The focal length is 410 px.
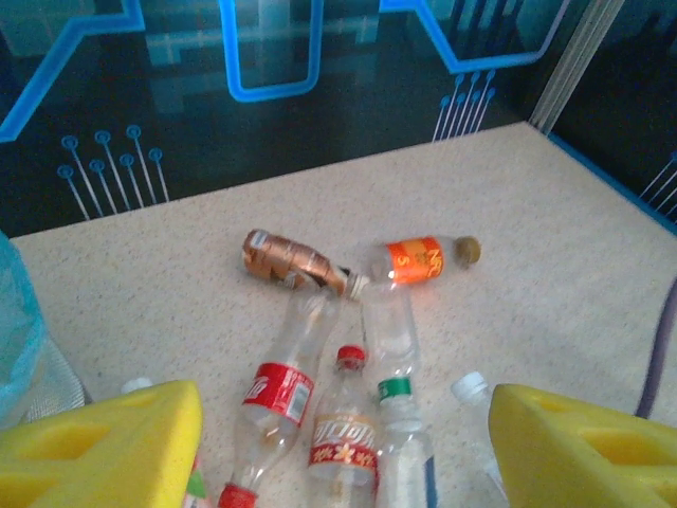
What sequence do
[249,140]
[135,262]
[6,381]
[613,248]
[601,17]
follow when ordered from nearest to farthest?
[6,381], [135,262], [249,140], [613,248], [601,17]

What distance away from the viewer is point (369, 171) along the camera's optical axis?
72.2 centimetres

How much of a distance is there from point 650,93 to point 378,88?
483 mm

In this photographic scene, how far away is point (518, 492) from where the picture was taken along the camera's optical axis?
0.261 ft

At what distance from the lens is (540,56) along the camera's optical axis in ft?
2.531

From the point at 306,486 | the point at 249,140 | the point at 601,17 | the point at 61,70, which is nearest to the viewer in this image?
the point at 306,486

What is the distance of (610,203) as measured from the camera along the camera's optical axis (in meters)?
0.739

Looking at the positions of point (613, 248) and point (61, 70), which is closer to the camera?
point (61, 70)

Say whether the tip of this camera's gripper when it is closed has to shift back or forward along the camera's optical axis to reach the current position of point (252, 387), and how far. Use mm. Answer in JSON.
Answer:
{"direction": "forward", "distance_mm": 308}

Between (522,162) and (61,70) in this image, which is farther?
(522,162)

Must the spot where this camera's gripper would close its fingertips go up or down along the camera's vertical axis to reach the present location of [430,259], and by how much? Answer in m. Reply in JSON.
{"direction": "up", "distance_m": 0.026}

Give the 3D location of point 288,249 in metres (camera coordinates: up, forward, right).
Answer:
(0.005, 0.511, -0.062)

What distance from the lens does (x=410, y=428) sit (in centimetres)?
40.6

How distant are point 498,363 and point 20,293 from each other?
0.478m

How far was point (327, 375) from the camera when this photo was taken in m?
0.471

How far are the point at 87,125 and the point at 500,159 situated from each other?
68.7cm

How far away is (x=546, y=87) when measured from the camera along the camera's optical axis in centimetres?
84.2

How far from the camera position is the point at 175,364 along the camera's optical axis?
459 mm

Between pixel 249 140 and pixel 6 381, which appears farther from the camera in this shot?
pixel 249 140

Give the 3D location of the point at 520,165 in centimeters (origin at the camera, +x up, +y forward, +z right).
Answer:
(16.8, 78.6, 35.0)

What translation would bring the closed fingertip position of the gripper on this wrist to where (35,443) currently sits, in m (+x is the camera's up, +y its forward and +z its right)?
(0.004, -0.028, -0.049)

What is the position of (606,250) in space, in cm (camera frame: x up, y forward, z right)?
(0.5, 65.6, 43.1)

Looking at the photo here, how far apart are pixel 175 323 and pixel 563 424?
1.596 feet

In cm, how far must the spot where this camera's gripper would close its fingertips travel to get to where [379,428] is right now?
36.0

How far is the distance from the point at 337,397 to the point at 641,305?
47.8cm

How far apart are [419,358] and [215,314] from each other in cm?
24.9

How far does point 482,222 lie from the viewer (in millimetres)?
668
